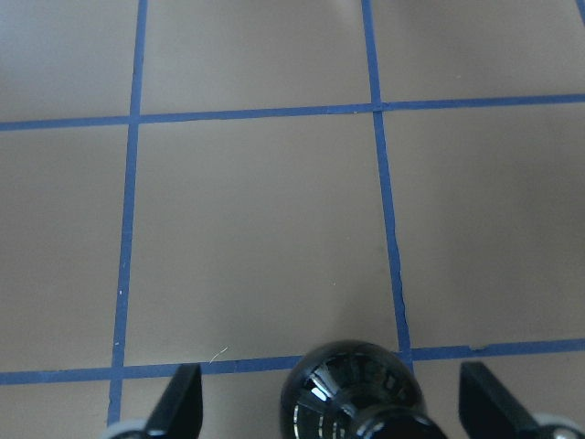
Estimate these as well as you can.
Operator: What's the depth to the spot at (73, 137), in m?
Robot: 0.420 m
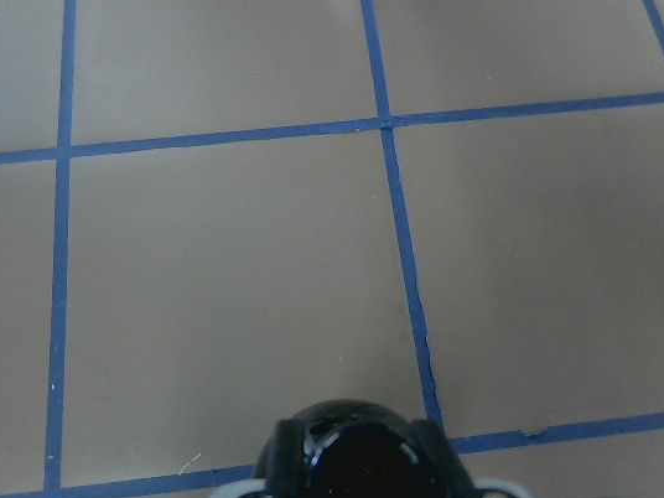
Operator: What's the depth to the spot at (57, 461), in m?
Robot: 0.353 m
